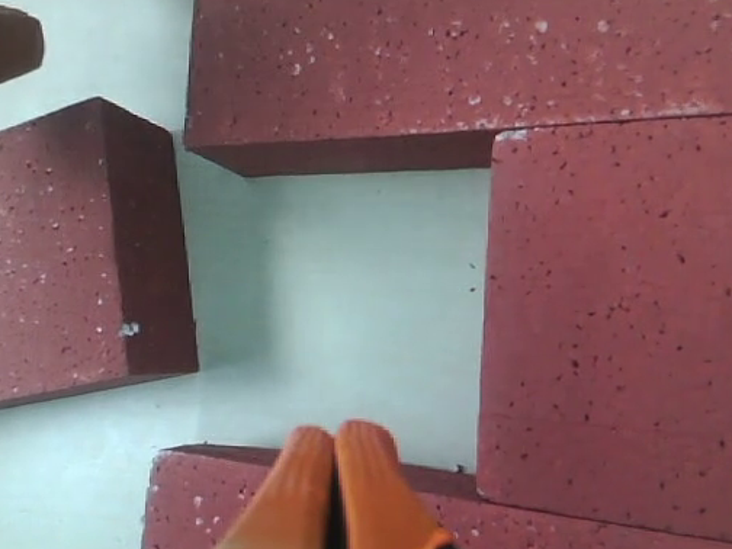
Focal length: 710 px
Input: Would you need to slide right to line up with the brick at (34,267)? Return a boolean.
Output: false
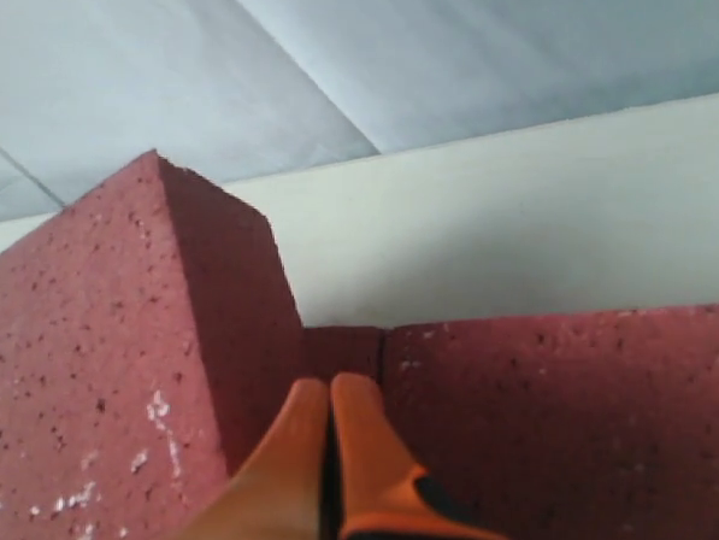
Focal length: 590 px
Input: Would you need to slide right to line up with the brick at (127,344)? Return a boolean.
Output: false
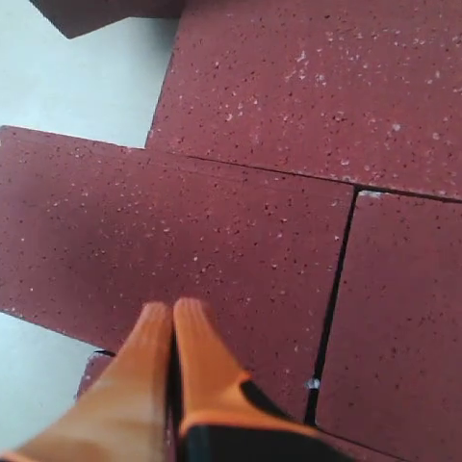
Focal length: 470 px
Input: Would you need to slide right to line up with the brick at (402,389)? Return a boolean.
Output: true
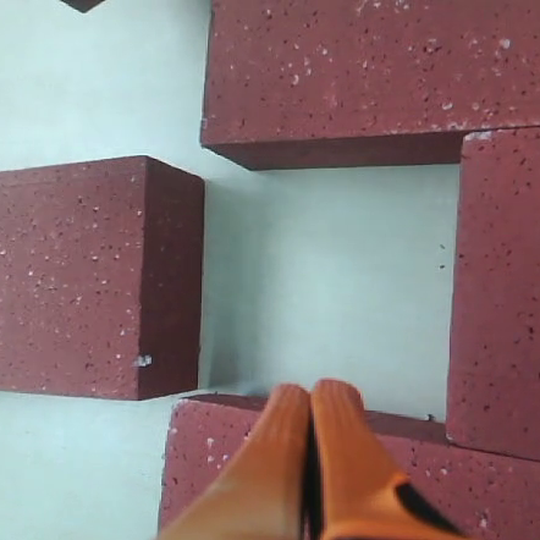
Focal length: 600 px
Input: Would you need to slide right to line up with the brick at (64,268)? Return a boolean.
Output: false
